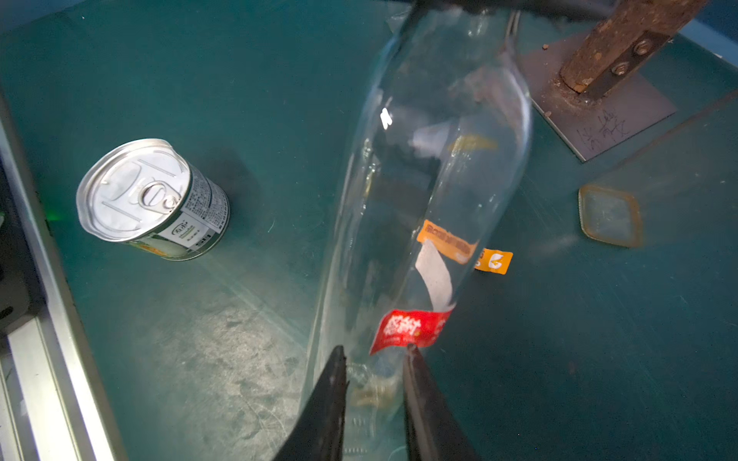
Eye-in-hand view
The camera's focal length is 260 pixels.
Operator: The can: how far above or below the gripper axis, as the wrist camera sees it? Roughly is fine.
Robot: 1 cm up
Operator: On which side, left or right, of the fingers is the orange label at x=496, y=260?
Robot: Right
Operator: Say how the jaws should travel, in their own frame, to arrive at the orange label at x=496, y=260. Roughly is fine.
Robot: 11 cm right, 5 cm down, 13 cm forward
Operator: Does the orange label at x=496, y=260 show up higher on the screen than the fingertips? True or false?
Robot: True
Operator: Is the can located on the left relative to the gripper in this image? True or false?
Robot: True
